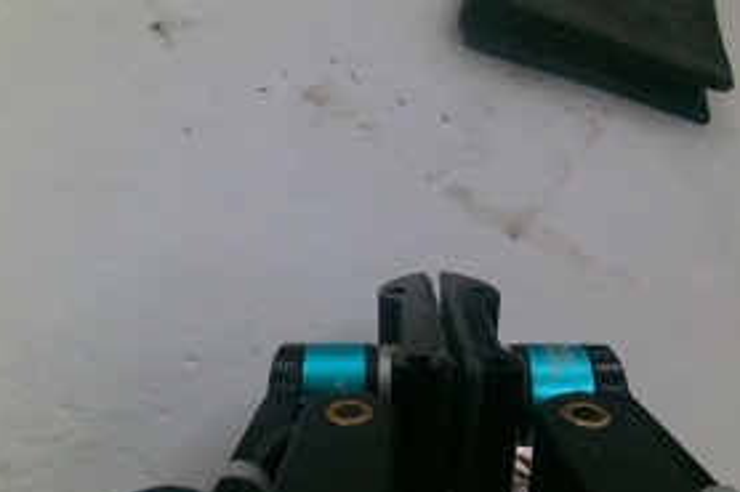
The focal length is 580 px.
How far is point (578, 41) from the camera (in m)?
0.19
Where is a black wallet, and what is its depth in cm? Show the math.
Position in the image: (640, 46)
Edges: (507, 61), (728, 61)
Size in the image = 728 - 507 = 221 px
Actual size ~ 7.4 cm
Depth = focal length * actual size / size in the image = 580 * 7.4 / 221 = 19.4 cm
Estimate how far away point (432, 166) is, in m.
0.16
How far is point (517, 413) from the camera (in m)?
0.08
